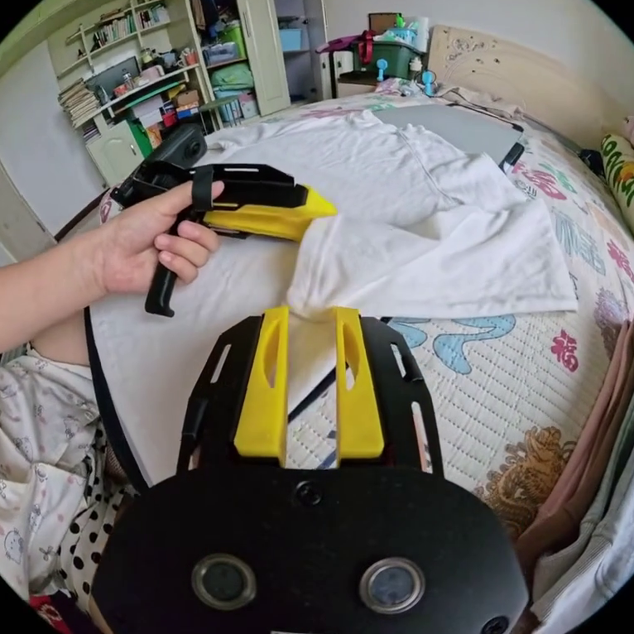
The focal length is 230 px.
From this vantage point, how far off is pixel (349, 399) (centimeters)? 7.4 cm.
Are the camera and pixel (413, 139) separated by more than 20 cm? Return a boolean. True
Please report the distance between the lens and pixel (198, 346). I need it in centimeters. 20.4 cm.
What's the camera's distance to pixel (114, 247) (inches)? 6.3 in.
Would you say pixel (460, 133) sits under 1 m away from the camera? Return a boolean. True
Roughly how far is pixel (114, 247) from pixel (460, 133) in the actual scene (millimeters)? 843 mm.
